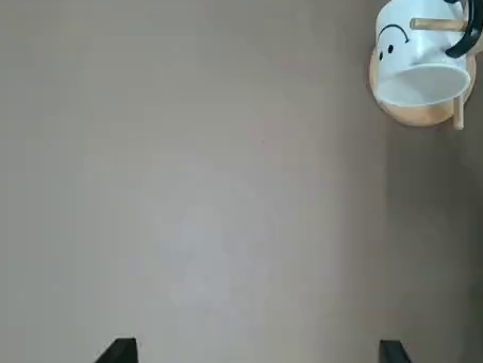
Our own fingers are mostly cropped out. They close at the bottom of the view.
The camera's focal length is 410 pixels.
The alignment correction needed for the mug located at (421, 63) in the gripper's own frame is 13.8 cm right and 16.3 cm up.
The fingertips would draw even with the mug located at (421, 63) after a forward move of 26.5 cm.
